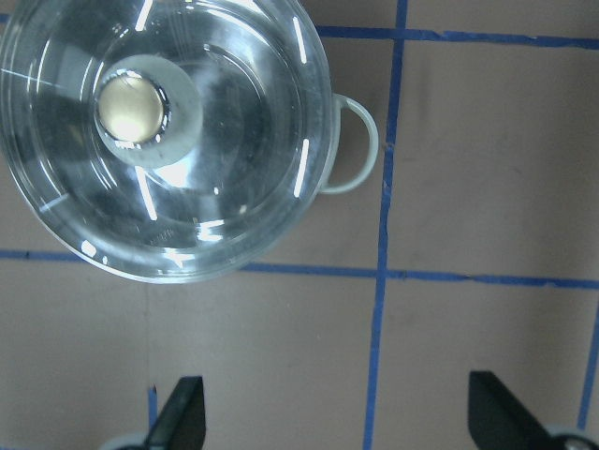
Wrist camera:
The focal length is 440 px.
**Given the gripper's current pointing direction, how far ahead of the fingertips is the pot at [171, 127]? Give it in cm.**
10.9 centimetres

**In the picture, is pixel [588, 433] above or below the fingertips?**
below

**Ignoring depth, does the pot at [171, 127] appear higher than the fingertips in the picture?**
yes

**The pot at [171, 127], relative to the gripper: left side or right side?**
left

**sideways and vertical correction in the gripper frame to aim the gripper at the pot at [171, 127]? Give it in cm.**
left: 8.9 centimetres; up: 10.4 centimetres

